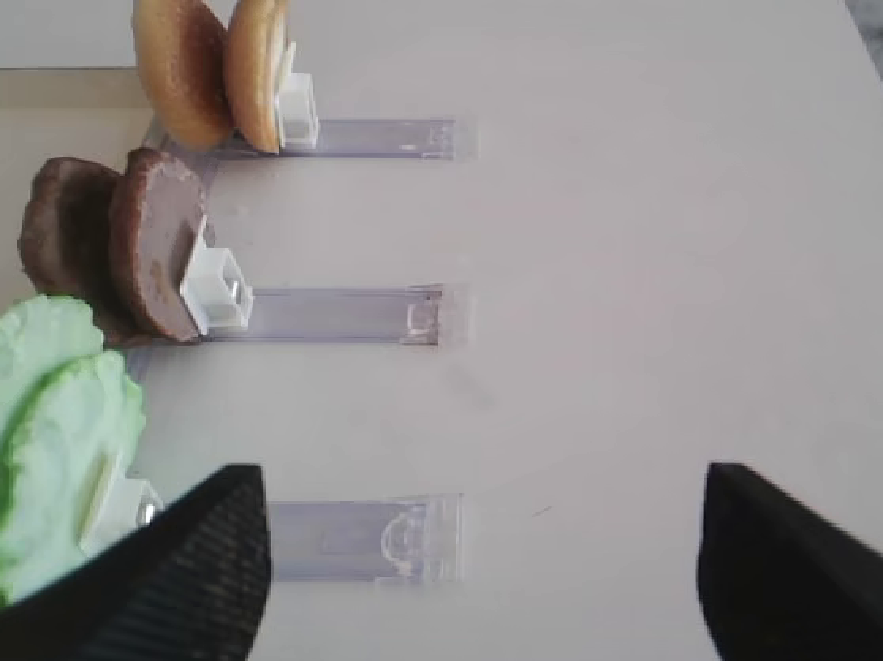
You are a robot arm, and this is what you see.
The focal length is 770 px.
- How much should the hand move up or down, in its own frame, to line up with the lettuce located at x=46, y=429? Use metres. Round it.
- down 0.03 m
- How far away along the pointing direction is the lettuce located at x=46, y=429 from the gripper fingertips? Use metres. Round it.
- 0.10 m
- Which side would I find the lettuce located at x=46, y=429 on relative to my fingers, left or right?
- left
